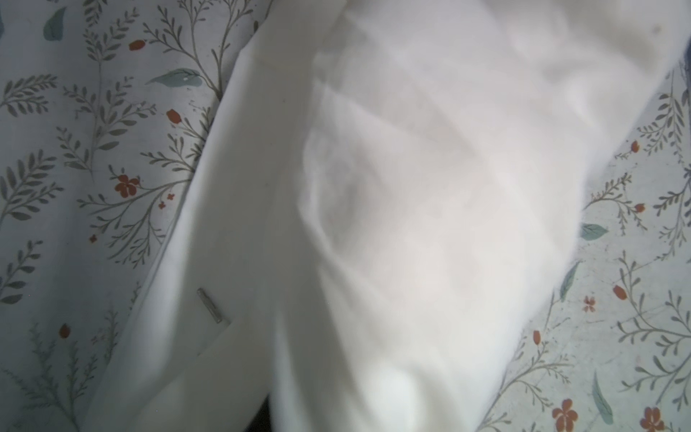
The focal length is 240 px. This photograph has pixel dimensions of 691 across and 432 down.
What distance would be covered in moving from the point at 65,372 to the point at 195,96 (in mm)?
162

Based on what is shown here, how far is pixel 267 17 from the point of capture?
0.163 meters

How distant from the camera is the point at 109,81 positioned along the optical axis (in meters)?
0.150

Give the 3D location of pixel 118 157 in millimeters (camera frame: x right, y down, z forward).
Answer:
(-137, -33, 146)

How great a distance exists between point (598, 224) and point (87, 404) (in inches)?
13.25

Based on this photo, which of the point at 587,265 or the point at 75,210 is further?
the point at 587,265

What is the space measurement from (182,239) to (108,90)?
99 mm

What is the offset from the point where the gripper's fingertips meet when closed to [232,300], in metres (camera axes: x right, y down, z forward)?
(-0.065, -0.004, 0.044)

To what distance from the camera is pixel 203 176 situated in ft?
0.490

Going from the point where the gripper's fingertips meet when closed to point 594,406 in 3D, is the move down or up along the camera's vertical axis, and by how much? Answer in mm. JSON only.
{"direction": "down", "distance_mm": 67}

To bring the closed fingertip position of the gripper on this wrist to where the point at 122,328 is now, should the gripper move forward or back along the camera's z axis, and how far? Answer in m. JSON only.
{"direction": "forward", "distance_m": 0.040}

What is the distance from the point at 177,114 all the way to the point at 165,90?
16 mm

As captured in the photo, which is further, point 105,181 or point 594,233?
point 594,233

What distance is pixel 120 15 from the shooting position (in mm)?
155

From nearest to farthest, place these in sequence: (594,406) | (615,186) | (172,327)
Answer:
(172,327) → (594,406) → (615,186)

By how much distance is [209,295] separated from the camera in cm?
14.0

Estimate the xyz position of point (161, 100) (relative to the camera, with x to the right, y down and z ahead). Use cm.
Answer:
(-11.6, -6.7, 15.2)

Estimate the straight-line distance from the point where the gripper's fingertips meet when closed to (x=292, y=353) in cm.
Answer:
3.4

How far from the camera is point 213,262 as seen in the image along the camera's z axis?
0.143 metres

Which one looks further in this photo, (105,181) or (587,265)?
(587,265)

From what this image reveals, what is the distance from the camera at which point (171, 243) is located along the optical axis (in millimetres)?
143

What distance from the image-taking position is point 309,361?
0.212 feet

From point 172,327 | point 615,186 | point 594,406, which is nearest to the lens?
point 172,327

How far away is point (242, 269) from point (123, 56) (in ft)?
0.483

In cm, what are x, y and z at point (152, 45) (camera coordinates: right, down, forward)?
(-12.4, -10.2, 15.5)

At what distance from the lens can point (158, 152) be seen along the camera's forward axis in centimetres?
14.9

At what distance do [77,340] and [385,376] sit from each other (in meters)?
0.175
